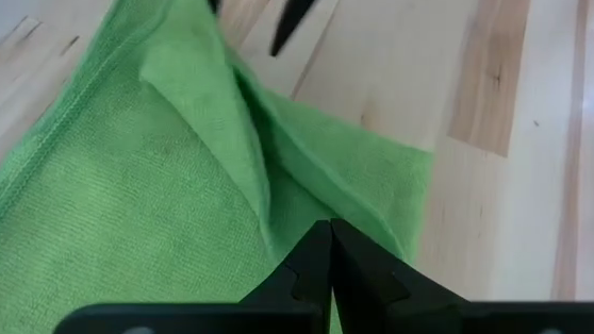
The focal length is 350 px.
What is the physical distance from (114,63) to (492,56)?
24.2 centimetres

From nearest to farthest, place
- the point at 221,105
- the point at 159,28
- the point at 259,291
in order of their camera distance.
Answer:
the point at 259,291, the point at 221,105, the point at 159,28

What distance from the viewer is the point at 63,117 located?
18.2 cm

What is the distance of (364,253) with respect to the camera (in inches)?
3.07

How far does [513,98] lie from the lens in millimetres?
223

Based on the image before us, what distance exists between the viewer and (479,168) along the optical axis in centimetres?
19.8

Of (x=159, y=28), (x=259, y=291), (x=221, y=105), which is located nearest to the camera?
(x=259, y=291)

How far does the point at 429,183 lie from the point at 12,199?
0.215 meters

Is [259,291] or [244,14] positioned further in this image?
[244,14]

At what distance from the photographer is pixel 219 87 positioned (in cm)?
17.9

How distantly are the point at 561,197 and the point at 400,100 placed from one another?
4.19 inches

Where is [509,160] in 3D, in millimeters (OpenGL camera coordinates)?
(125, 4, -202)

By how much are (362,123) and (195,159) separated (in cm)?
9.7

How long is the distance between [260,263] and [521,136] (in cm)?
17.4

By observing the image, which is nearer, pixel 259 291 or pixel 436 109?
pixel 259 291

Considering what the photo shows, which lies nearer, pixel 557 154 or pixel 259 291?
pixel 259 291

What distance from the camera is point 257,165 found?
0.168m

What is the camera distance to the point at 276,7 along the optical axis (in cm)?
23.9

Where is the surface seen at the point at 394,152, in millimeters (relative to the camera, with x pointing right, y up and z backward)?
(55, 8, -195)

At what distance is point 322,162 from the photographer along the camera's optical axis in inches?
6.98

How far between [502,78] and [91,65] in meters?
0.257

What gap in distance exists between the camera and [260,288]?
0.063 meters

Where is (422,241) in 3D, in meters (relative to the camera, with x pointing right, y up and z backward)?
(0.064, -0.039, -0.177)
